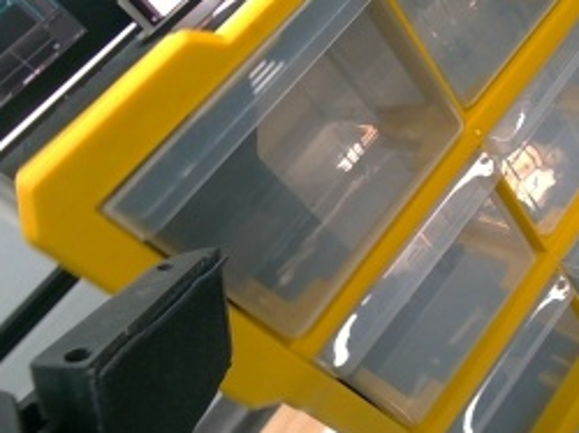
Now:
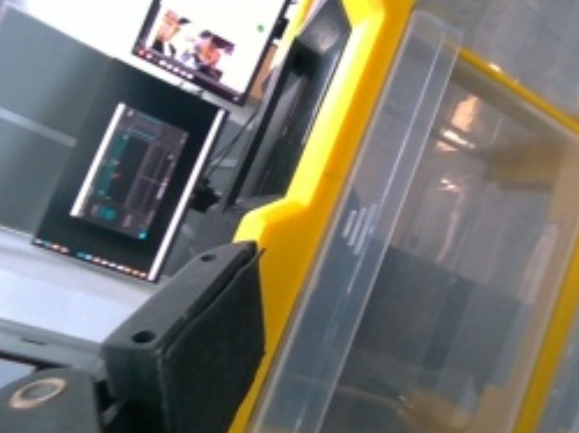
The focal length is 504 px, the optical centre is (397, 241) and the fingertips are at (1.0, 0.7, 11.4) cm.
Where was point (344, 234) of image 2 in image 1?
[250, 76]
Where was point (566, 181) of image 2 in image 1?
[431, 140]
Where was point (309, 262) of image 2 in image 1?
[215, 85]
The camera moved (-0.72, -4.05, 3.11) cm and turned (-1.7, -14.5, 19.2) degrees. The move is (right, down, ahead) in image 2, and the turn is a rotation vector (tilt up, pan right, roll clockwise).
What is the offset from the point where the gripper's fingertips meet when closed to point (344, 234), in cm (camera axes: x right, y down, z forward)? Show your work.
In image 1: (250, 76)
Lens distortion: small
Corrected for the turn = (250, 76) rotated by (1.7, 14.5, -19.2) degrees = (333, 103)
Shift in y = 103 - 234 = -131 px
Pixels from centre = 103 - 241 = -138 px
Depth = (focal length * move down - pixels from centre * move ahead) / shift = (504 * (-4.05) - (-138) * 3.11) / (-131) = (-2041.2 - (-429.18)) / (-131) = -1612.02 / (-131) = 12.3 cm
Right of the camera = (x - centre x) * depth / focal length = (344 - 397) * 12.3 / 504 = -1.3 cm
Down from the camera = (y - centre y) * depth / focal length = (234 - 241) * 12.3 / 504 = -0.2 cm
Offset = (right, down, depth) - fingertips = (-1.3, -0.2, 12.3) - (1.0, 0.7, 11.4) = (-2.3, -0.9, 0.9) cm
Would closing now pinch that exact spot? maybe
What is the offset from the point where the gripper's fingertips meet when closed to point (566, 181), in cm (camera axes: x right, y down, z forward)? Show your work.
In image 1: (431, 140)
Lens distortion: small
Corrected for the turn = (431, 140) rotated by (1.7, 14.5, -19.2) degrees = (522, 92)
Shift in y = 92 - 181 = -89 px
Pixels from centre = 92 - 241 = -149 px
Depth = (focal length * move down - pixels from centre * move ahead) / shift = (504 * (-4.05) - (-149) * 3.11) / (-89) = (-2041.2 - (-463.39)) / (-89) = -1577.81 / (-89) = 17.7 cm
Right of the camera = (x - centre x) * depth / focal length = (566 - 397) * 17.7 / 504 = 5.9 cm
Down from the camera = (y - centre y) * depth / focal length = (181 - 241) * 17.7 / 504 = -2.1 cm
Offset = (right, down, depth) - fingertips = (5.9, -2.1, 17.7) - (1.0, 0.7, 11.4) = (4.9, -2.8, 6.3) cm
Would closing now pinch that exact spot? no
